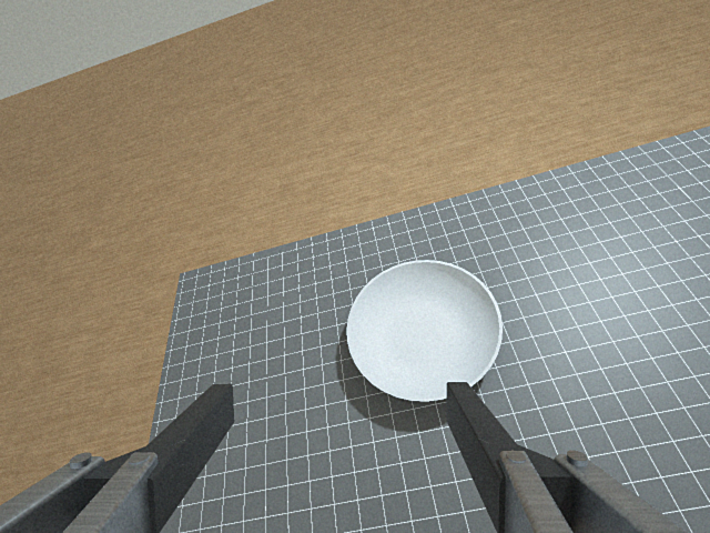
Am I right that the point at (537, 435) is closer to the camera than the point at (204, 385), or not?
=> Yes
What is the depth value of the bowl at (424, 330)?
=> 0.436 m
How long would a straight line from the point at (266, 490) to the bowl at (424, 330) be?
=> 0.237 m
I'm trying to tell which is farther from the camera, the point at (236, 454) or the point at (316, 170).
=> The point at (316, 170)
